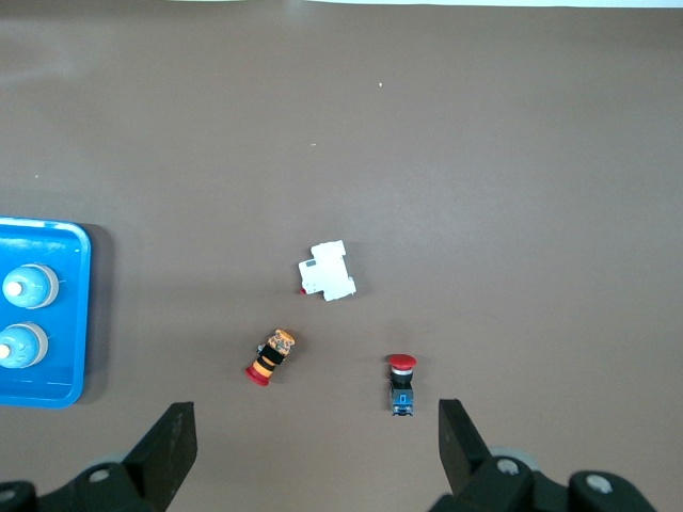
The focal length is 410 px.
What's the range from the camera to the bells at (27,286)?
roughly 55.7 cm
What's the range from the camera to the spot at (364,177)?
roughly 58.9 cm
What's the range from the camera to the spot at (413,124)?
roughly 58.6 cm
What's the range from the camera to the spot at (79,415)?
roughly 60.6 cm
